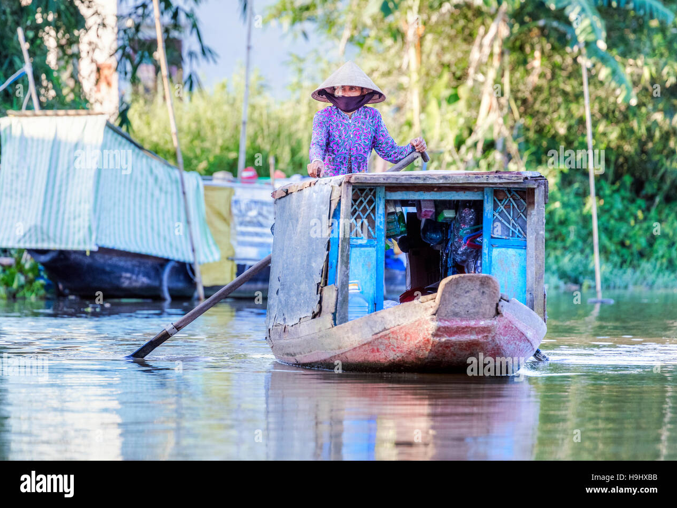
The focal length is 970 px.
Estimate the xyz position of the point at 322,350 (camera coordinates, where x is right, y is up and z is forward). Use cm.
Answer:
(-9, -56, 566)

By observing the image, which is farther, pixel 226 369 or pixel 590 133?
pixel 590 133

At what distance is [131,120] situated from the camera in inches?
679

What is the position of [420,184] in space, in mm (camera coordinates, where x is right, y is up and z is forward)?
(460, 390, 5437)

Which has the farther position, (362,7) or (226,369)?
(362,7)

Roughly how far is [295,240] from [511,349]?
152 cm

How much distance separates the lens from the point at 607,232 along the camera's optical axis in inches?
722

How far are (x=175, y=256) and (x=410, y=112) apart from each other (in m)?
6.47

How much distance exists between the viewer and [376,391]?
4.95 meters

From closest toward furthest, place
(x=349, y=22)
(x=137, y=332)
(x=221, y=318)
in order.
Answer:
(x=137, y=332), (x=221, y=318), (x=349, y=22)

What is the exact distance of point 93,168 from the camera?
11532 millimetres

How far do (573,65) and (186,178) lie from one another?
8264 mm

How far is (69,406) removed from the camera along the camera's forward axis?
443 cm

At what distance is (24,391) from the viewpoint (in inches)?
193

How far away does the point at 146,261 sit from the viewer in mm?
12618

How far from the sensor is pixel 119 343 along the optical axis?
7395mm

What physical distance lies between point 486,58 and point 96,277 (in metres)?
7.99

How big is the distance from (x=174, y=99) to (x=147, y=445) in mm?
14935

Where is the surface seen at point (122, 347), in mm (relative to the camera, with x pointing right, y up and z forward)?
(-1580, -681, 7110)

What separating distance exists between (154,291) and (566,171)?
863 cm

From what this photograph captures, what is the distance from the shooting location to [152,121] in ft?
55.4

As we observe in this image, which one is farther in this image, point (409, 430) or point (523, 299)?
point (523, 299)
